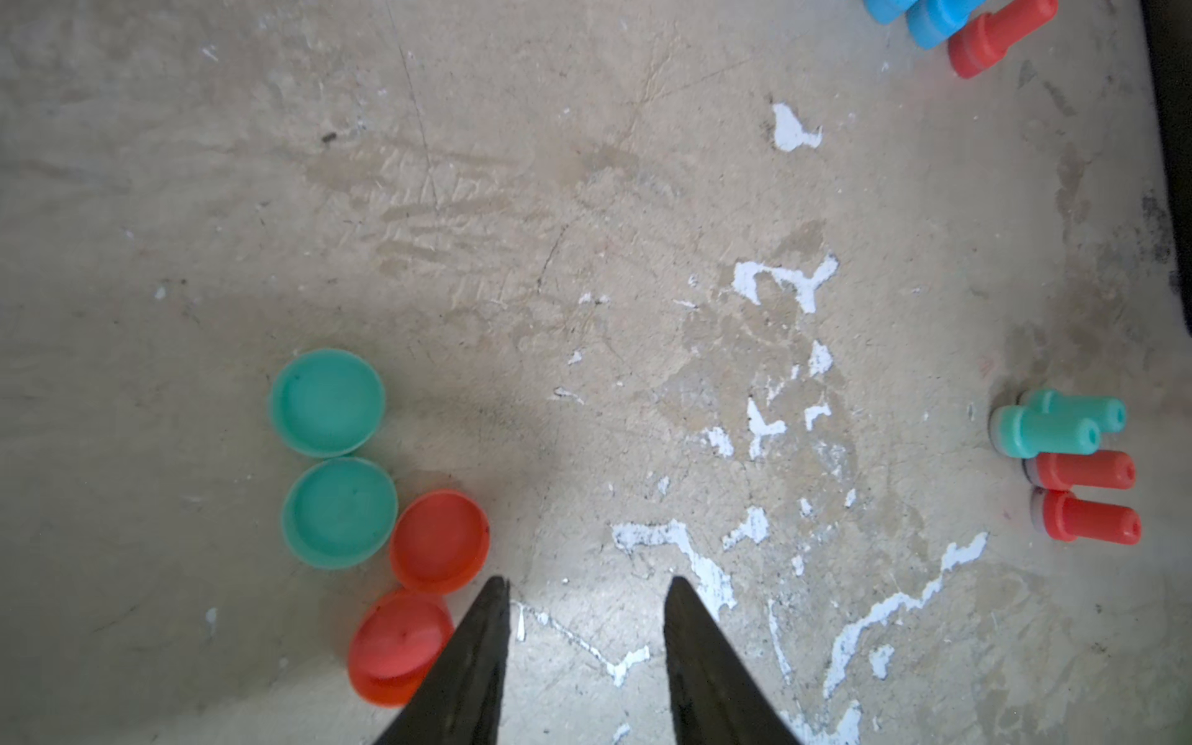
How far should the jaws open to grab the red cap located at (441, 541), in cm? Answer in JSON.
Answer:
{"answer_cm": 2.7}
